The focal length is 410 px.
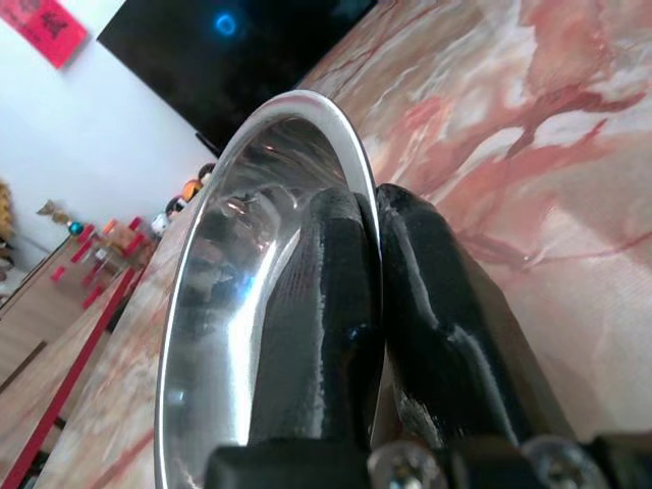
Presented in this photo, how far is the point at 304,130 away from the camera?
13.3cm

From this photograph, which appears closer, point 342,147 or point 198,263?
point 342,147

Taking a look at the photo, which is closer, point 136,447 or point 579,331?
point 579,331

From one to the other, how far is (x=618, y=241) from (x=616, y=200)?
0.019 meters

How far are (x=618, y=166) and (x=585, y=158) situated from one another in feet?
0.051

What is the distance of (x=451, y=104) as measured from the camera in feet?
0.964

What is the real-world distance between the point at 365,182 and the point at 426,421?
0.158 ft

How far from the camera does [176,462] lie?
17.4 centimetres

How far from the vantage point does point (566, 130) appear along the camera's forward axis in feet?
0.577

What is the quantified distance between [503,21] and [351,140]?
13.00 inches

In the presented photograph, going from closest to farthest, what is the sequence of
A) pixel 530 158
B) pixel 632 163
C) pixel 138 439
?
1. pixel 632 163
2. pixel 530 158
3. pixel 138 439

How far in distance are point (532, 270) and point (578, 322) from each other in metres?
0.027

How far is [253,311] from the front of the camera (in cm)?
20.5

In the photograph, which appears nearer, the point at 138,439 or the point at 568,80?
the point at 568,80

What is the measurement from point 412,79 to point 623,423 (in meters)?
0.384

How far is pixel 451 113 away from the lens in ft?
0.924

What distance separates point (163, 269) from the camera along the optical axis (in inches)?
30.21

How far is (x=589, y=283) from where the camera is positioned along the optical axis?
119 mm

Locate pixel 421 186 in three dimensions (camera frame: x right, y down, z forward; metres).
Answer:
(0.052, -0.033, 0.230)

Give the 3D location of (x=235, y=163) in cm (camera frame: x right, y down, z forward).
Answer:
(-4.1, -3.6, 18.1)

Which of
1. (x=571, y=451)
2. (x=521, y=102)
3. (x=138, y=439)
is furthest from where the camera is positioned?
(x=138, y=439)

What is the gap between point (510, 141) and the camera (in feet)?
0.661

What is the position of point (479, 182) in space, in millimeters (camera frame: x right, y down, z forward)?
(71, -30, 195)
